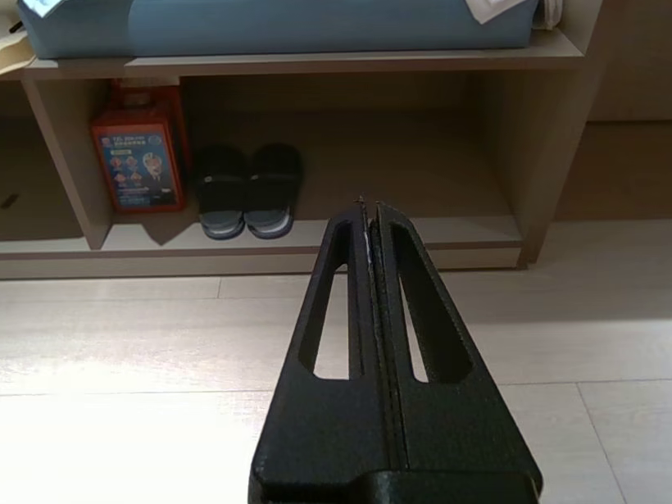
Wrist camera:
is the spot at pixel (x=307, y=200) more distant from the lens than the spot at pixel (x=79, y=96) Yes.
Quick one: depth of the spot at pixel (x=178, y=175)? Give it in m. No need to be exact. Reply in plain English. 0.99 m from the camera.
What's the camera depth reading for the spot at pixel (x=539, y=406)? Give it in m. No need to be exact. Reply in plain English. Around 0.83 m.
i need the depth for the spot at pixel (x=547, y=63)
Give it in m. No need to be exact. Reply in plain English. 0.76 m.
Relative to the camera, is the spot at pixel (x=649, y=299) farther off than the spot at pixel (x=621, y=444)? Yes.
